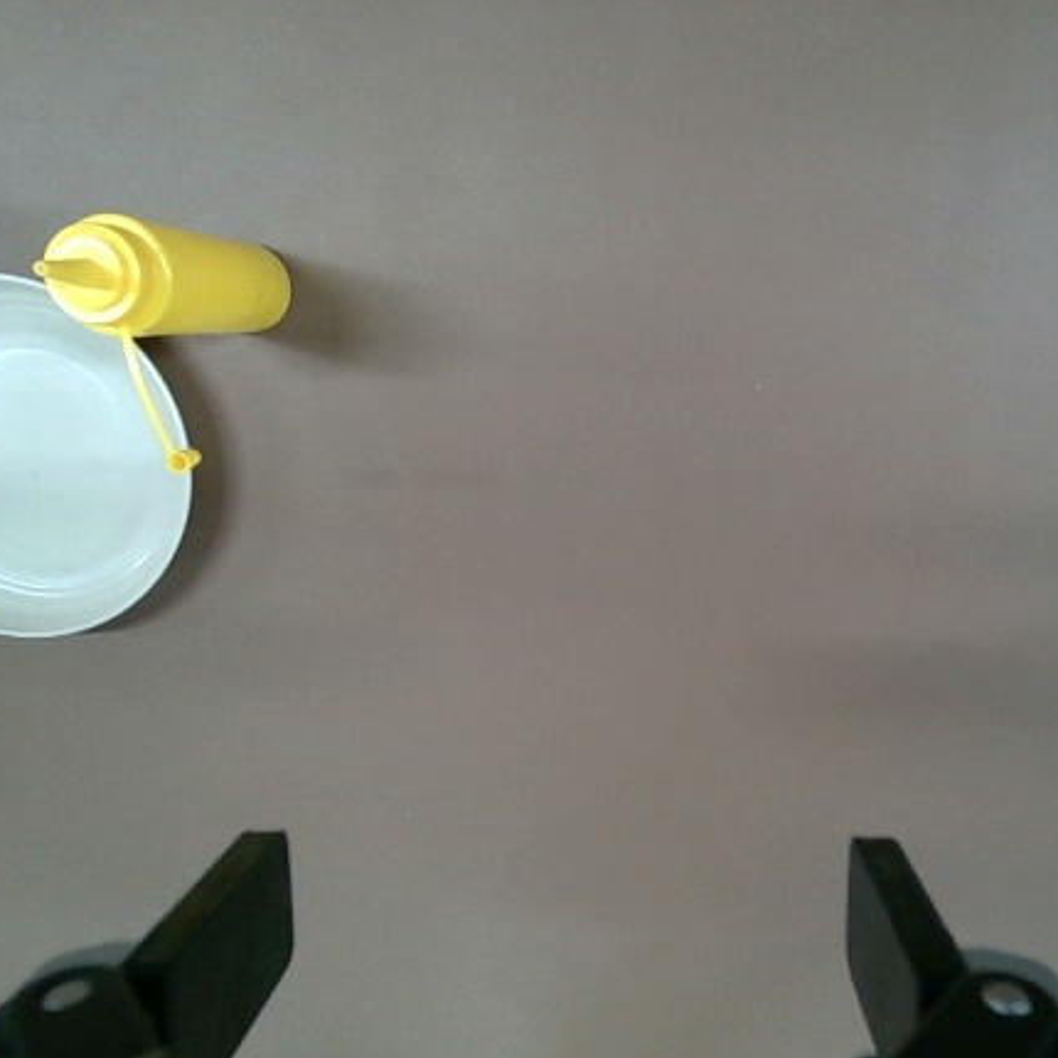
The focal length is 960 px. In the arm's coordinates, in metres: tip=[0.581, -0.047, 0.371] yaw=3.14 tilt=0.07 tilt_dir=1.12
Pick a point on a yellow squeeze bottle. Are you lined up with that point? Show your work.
Yellow squeeze bottle: at (134, 276)
Spot straight below the gripper: (634, 503)
Error right in the picture ≈ -0.187 m
Error up in the picture ≈ 0.117 m
Picture right, in the arm's axes = (cos(yaw), sin(yaw)) = (cos(3.14), sin(3.14)) = (-1.000, 0.002)
Picture up, in the arm's axes = (-sin(yaw), cos(yaw)) = (-0.002, -1.000)
Move = error right × picture right + error up × picture up = -0.187 × (-1.000, 0.002) + 0.117 × (-0.002, -1.000) = (0.187, -0.117) m
Goal = tip + move = (0.581, -0.047) + (0.187, -0.117) = (0.768, -0.164) m
Length of the move = √(0.187² + (-0.117)²) = 0.221 m
Lined up (within 0.02 m)? 0.221 ≥ 0.02, so no
